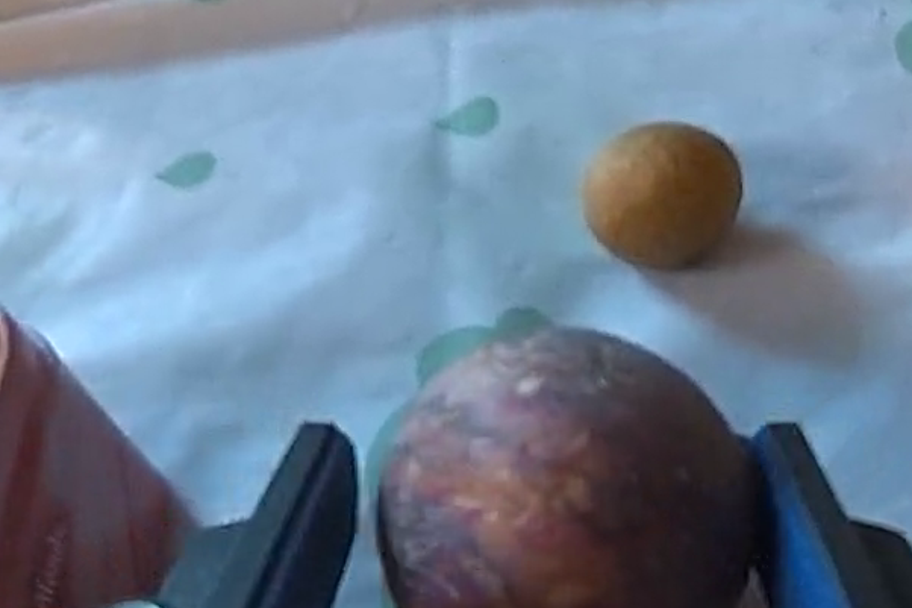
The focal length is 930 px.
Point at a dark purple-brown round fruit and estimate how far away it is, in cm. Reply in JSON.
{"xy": [568, 505], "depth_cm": 9.2}
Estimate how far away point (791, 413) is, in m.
0.146
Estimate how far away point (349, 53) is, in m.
0.215
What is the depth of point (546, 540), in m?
0.091
